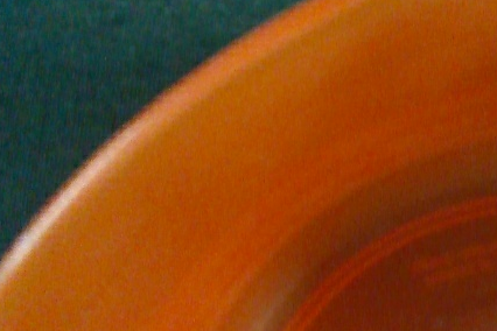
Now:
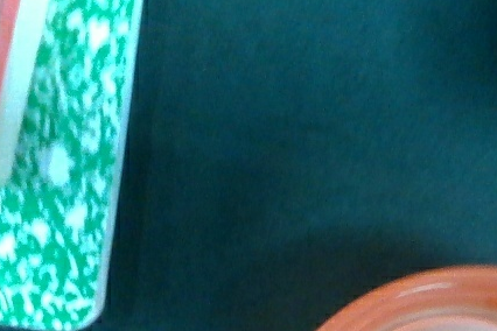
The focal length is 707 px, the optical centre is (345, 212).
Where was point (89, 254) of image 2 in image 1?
out of view
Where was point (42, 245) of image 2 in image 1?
out of view
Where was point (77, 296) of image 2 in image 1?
out of view
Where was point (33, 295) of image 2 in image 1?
out of view
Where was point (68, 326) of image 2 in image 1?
out of view
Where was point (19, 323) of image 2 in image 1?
out of view
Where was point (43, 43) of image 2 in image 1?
out of view
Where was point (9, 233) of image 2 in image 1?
out of view
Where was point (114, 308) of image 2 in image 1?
out of view
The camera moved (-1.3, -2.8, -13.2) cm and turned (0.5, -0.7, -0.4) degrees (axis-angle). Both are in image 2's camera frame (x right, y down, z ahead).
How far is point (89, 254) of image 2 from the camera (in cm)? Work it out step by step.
Match in image 1: out of view, so can't triangulate
Estimated depth ≈ 22.1 cm
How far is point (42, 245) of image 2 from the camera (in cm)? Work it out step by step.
Match in image 1: out of view, so can't triangulate
Estimated depth ≈ 22.1 cm
